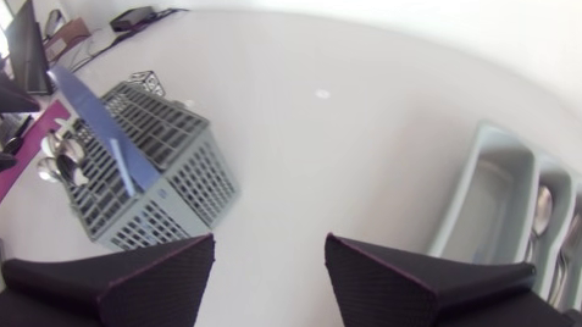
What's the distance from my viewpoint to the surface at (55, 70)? 173 mm
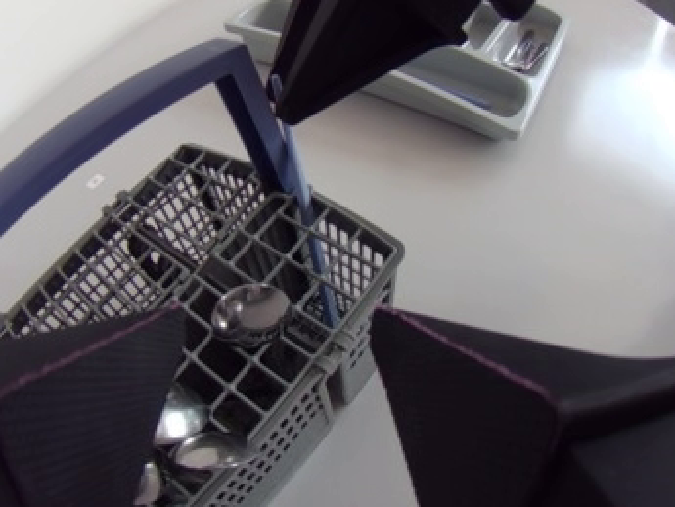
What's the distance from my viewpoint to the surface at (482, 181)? 370 mm
